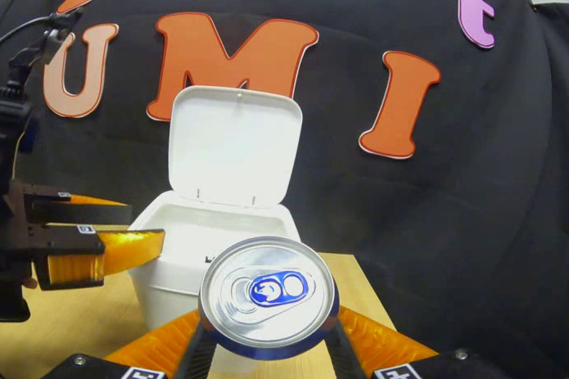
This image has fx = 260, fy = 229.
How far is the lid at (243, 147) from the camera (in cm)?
38.2
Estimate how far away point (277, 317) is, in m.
0.104
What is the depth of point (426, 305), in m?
0.577
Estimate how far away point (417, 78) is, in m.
0.416
